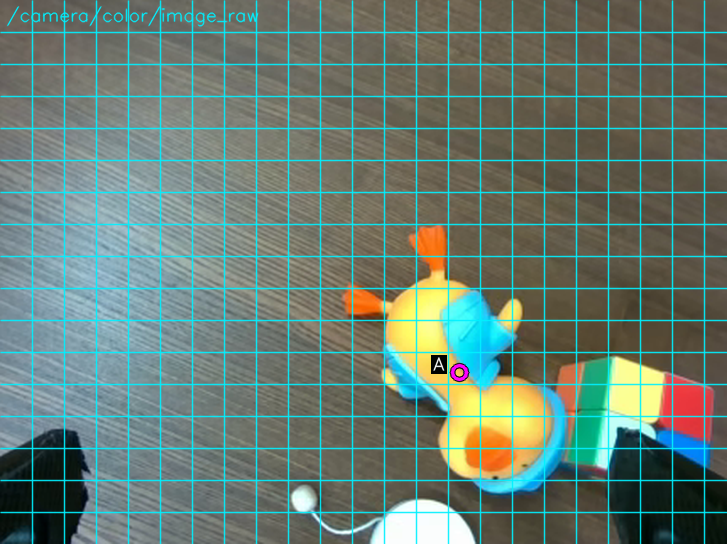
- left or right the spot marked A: right
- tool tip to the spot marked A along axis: 12.1 cm
